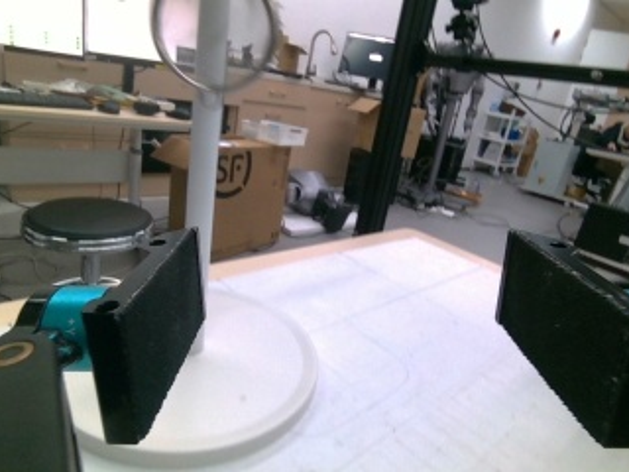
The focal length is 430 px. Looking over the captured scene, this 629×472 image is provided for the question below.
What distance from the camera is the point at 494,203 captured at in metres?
4.297

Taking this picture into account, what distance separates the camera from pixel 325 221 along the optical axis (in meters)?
2.648

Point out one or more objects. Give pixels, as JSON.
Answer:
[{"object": "wire ring", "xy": [213, 44]}]

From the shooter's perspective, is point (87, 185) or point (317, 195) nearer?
point (87, 185)

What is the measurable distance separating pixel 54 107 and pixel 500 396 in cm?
153.3

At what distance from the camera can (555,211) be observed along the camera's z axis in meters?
4.469

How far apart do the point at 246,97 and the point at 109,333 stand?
3.034 m

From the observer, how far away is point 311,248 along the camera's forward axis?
648mm

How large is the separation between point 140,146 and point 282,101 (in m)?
1.457

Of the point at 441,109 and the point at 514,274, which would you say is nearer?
the point at 514,274

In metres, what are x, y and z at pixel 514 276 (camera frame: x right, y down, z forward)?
(0.046, 0.009, 0.099)

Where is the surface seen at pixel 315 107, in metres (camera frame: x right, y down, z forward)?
(0.008, -0.999, 3.311)

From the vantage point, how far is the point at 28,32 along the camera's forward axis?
1.413 m

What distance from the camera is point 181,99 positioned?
255.1 centimetres

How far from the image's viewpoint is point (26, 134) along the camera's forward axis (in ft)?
6.140

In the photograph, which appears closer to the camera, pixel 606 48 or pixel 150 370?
pixel 150 370

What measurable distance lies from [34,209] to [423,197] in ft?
9.963

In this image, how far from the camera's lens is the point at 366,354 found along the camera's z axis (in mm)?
396
